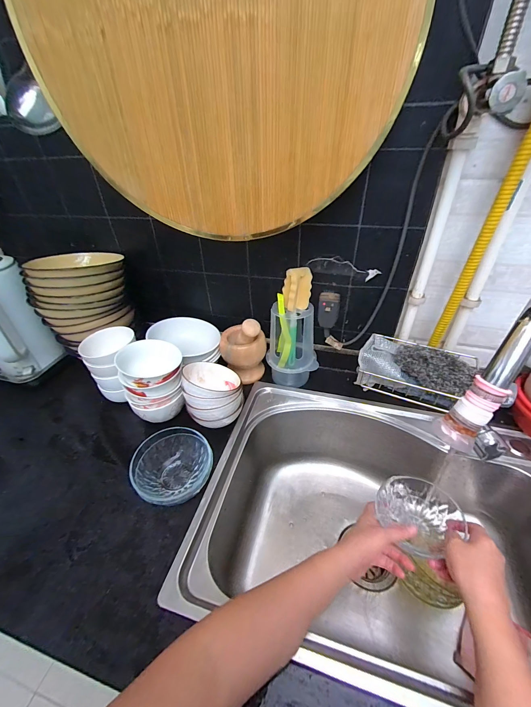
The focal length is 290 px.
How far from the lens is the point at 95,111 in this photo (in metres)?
0.367

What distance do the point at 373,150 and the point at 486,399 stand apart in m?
0.344

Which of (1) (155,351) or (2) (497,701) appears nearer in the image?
(2) (497,701)

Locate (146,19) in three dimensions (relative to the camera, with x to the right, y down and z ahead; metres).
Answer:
(-0.131, -0.369, 0.317)

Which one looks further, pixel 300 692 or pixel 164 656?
pixel 300 692

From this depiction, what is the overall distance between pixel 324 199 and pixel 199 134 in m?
0.189

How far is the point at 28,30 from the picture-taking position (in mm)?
329

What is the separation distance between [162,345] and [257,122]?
17.54 inches

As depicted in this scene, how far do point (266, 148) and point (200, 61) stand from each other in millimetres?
113

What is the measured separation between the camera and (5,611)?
0.377 meters

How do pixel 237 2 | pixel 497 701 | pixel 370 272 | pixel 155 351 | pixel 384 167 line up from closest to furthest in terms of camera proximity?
pixel 497 701 → pixel 237 2 → pixel 384 167 → pixel 370 272 → pixel 155 351

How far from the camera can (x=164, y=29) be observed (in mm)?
321

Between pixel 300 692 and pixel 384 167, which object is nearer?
pixel 300 692

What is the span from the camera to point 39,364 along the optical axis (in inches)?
27.33

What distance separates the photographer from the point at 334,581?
0.353 metres

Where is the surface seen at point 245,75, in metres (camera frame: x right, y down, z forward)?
(-0.023, -0.330, 0.341)

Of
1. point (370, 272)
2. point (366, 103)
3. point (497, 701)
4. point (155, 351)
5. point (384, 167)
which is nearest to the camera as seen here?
point (497, 701)

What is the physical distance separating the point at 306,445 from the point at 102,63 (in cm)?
72.4

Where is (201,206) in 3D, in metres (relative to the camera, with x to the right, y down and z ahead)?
(-0.097, -0.223, 0.434)

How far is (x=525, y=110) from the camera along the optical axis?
380 mm

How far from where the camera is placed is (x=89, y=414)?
0.846 metres

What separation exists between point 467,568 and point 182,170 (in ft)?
2.069

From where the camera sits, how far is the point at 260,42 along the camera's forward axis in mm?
326
